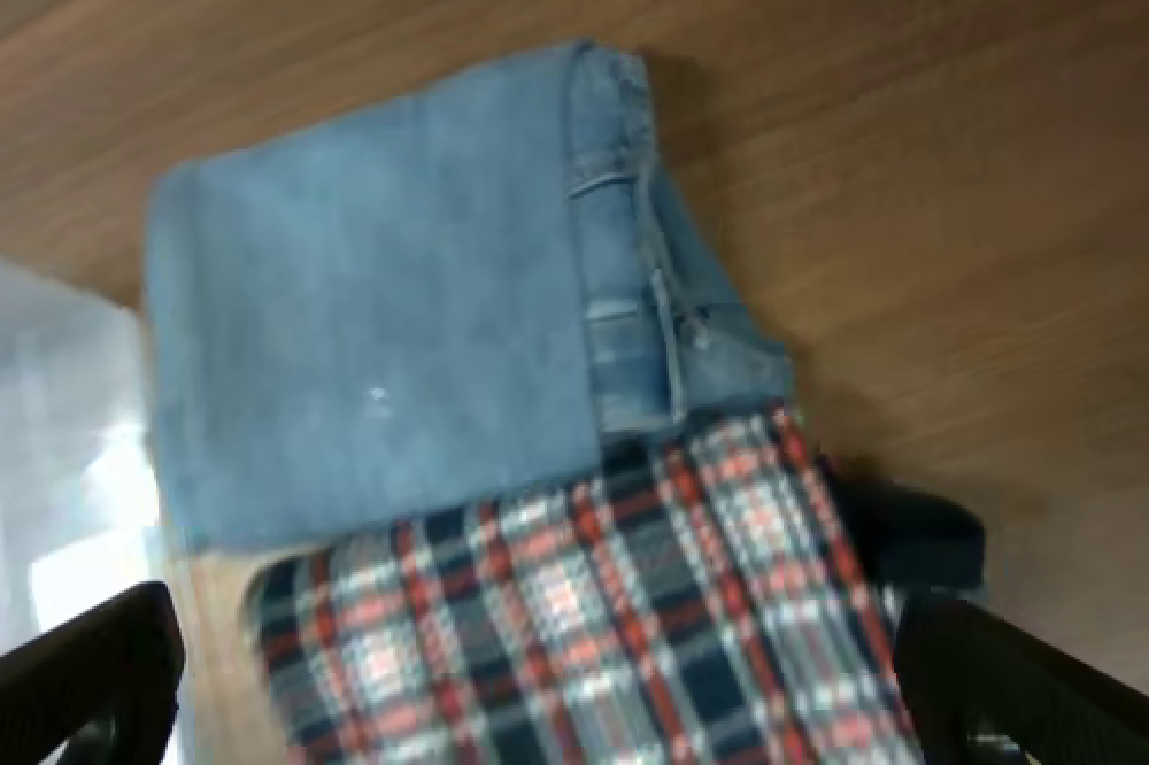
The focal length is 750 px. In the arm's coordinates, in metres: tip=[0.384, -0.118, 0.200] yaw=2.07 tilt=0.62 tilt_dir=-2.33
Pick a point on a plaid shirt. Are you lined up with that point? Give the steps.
Plaid shirt: pixel (587, 626)
Where the gripper would land if it went straight down: (659, 527)
Gap right in the picture: about -0.025 m
Gap up in the picture: about -0.034 m
Picture right, in the arm's axes = (cos(yaw), sin(yaw)) = (cos(2.07), sin(2.07)) = (-0.479, 0.878)
Picture up, in the arm's axes = (-sin(yaw), cos(yaw)) = (-0.878, -0.479)
Move = gap right * picture right + gap up * picture up = -0.025 * (-0.479, 0.878) + (-0.034) * (-0.878, -0.479) = (0.042, -0.006) m
Goal = tip + move = (0.384, -0.118) + (0.042, -0.006) = (0.426, -0.124) m
Distance to move = sqrt(0.042^2 + (-0.006)^2) = 0.042 m
Lined up (within 0.02 m)? 0.042 >= 0.02, so no
